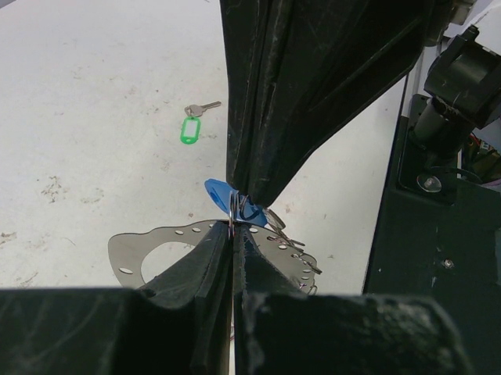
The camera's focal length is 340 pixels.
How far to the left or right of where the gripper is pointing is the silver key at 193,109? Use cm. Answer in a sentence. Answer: I'd say 6.9 centimeters to the left.
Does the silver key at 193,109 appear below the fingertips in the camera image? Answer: No.
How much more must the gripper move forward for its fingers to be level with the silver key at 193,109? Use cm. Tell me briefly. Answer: 30.7 centimeters from the fingertips.
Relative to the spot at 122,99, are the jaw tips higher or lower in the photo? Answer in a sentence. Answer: The jaw tips are lower in the photo.
